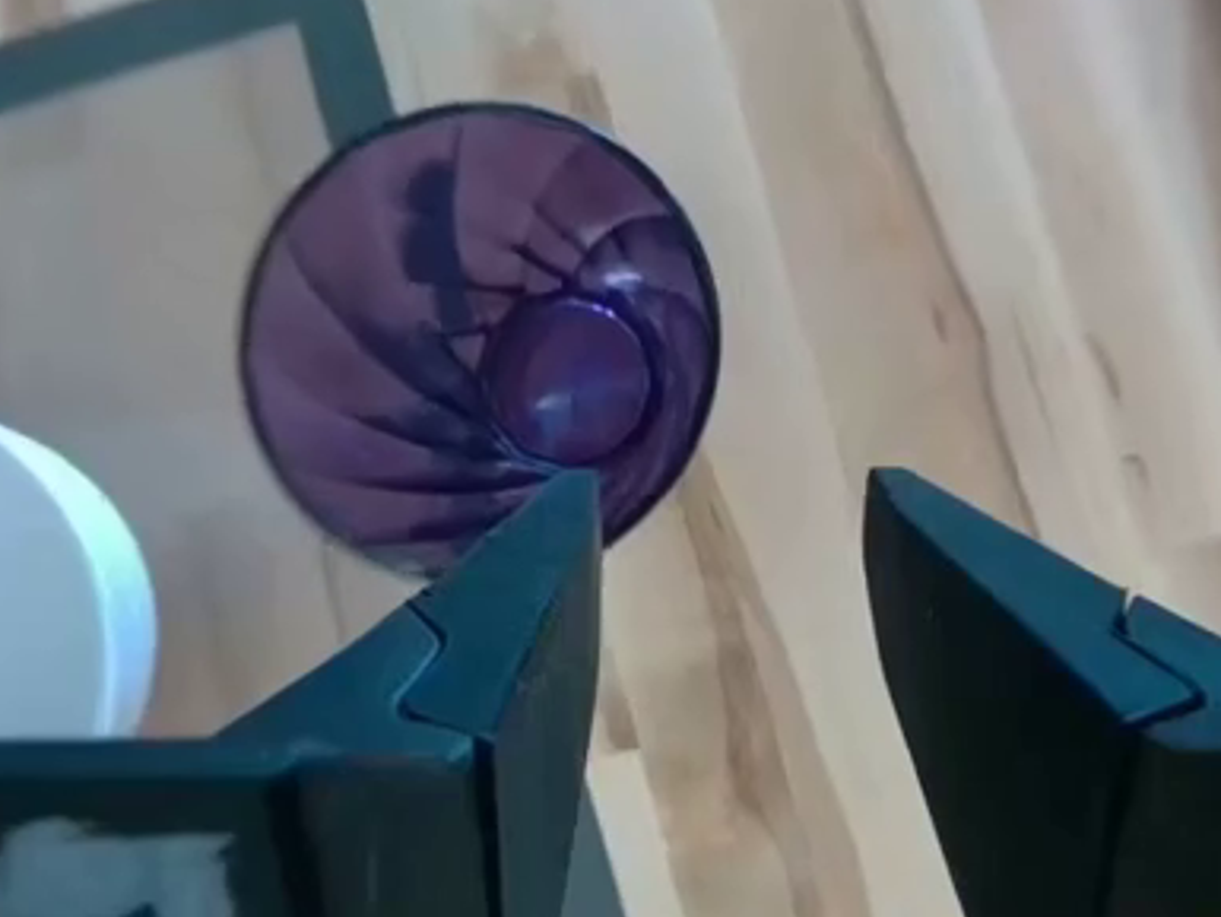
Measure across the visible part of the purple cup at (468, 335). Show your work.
True size ~ 8.8 cm
Opposite edges: (245, 380), (715, 286)
Size in pixels = sqrt((715 - 245)**2 + (380 - 286)**2) = 479 px
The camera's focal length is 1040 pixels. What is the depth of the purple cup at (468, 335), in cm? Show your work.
Distance from the camera = focal length * true size / size in pixels = 1040 * 8.8 / 479 = 19.1 cm
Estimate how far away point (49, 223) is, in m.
0.35
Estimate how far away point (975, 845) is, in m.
0.08
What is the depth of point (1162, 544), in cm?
33.5
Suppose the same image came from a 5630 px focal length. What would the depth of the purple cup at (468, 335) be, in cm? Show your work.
Distance from the camera = focal length * true size / size in pixels = 5630 * 8.8 / 479 = 103.4 cm
